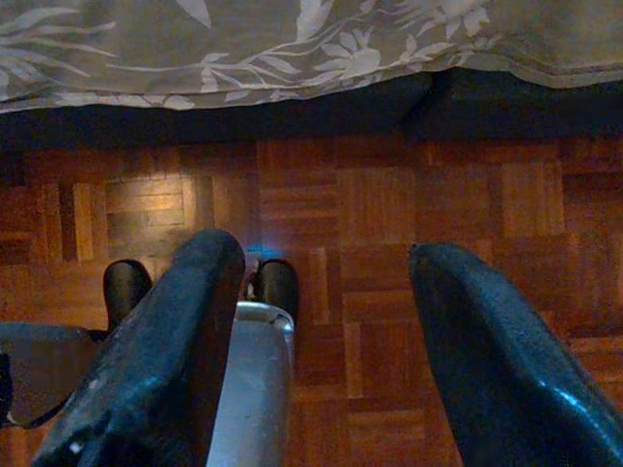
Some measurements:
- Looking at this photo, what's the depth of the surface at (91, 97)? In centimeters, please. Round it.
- Close to 36 centimeters.
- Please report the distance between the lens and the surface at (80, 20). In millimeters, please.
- The camera is 265 millimeters from the surface at (80, 20).
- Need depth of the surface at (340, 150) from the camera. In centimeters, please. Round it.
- About 66 centimeters from the camera.
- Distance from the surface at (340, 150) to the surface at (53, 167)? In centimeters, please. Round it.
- About 48 centimeters.
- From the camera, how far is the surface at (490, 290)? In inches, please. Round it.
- Depth: 3 inches.
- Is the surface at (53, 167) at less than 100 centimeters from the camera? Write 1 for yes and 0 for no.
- 1
